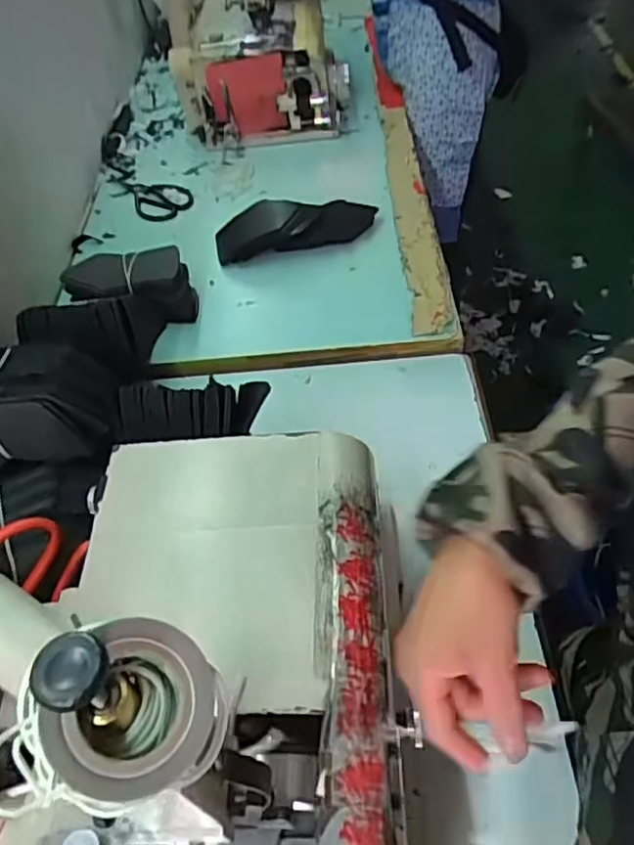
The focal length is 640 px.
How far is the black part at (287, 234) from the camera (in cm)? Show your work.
Edge pixels: (215, 240), (378, 209)
Physical size parallel to the image plane ≈ 23.9 cm
Size in the image = sqrt((378 - 215)^2 + (240 - 209)^2) = 166 px
Depth = focal length * physical size / size in the image = 640 * 23.9 / 166 = 92.1 cm
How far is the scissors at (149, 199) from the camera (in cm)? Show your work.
Edge pixels: (122, 193), (193, 198)
Physical size parallel to the image plane ≈ 11.9 cm
Size in the image = sqrt((193 - 122)^2 + (198 - 193)^2) = 71 px
Depth = focal length * physical size / size in the image = 640 * 11.9 / 71 = 107.3 cm
